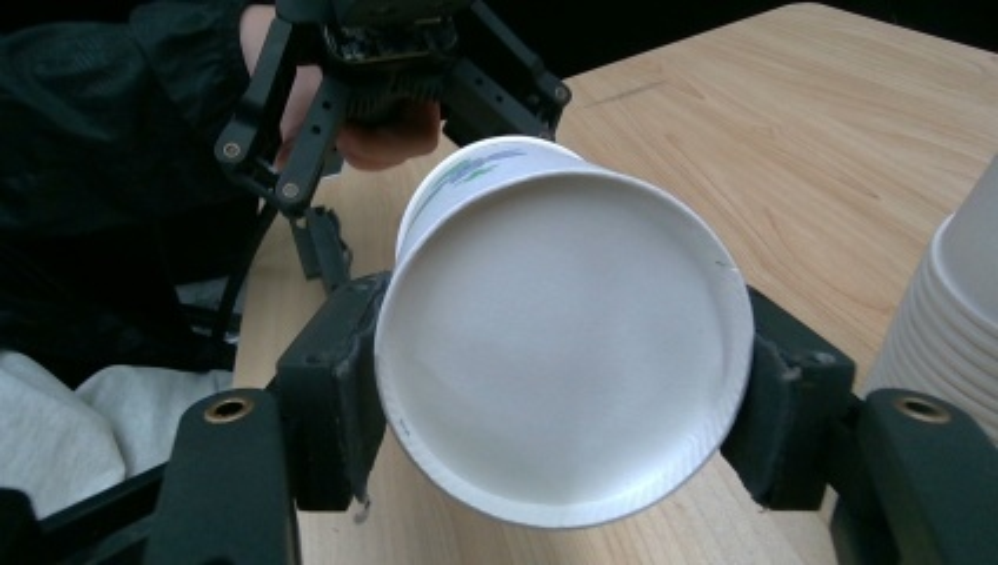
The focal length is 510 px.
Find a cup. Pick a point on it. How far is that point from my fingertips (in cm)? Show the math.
Where the fingertips would meet: pixel (538, 312), depth ≈ 11.2 cm
Cup: pixel (566, 354), depth ≈ 7.4 cm
Ahead = object depth - fingertip depth = 7.4 - 11.2 = -3.8 cm
Right of the fingertips ≈ 0.1 cm
Down from the fingertips ≈ 0.4 cm
Straight-line distance = sqrt(ahead^2 + right^2 + down^2) = sqrt((-3.8)^2 + 0.1^2 + 0.4^2) = 3.8 cm
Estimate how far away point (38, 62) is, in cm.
25.6
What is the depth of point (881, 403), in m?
0.063
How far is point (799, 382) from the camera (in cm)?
6.7
